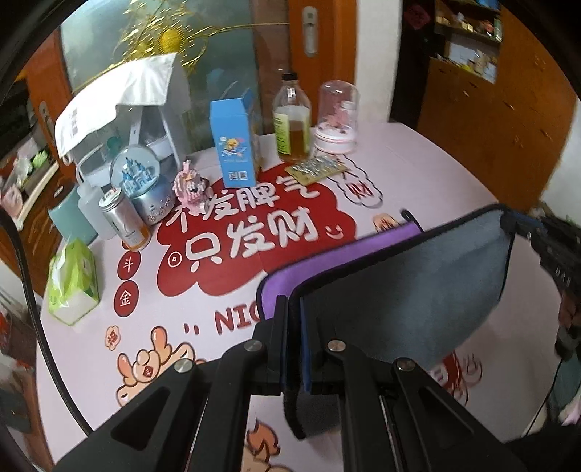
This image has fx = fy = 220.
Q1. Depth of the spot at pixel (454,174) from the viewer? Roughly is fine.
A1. Close to 455 millimetres.

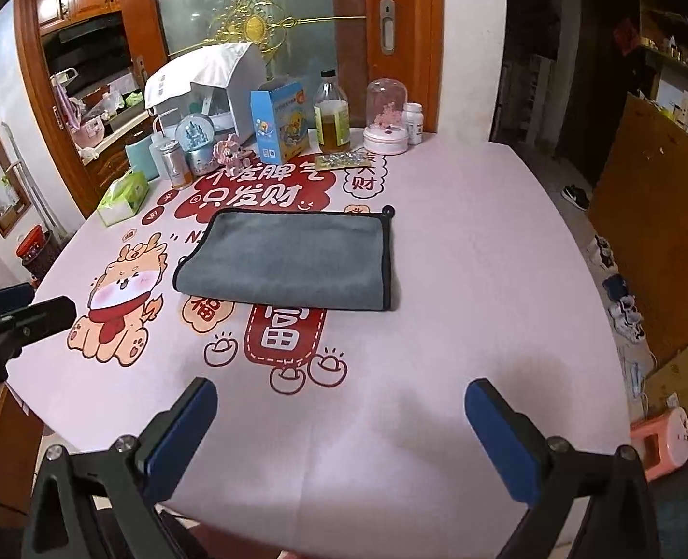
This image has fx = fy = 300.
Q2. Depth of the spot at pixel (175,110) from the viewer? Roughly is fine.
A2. Close to 566 millimetres.

